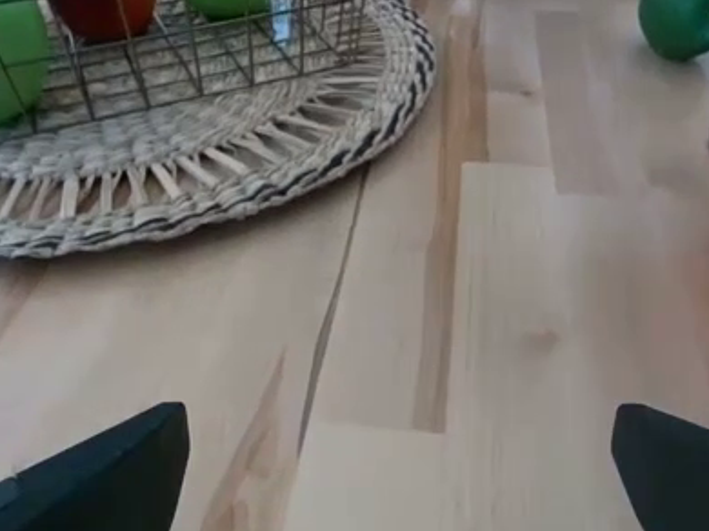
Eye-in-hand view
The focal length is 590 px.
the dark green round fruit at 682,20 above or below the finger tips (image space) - above
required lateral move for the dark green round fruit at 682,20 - right
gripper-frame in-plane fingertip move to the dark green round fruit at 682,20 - right: 178 mm, then up: 106 mm
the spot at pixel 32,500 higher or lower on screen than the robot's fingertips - lower
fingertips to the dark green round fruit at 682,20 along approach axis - 276 mm
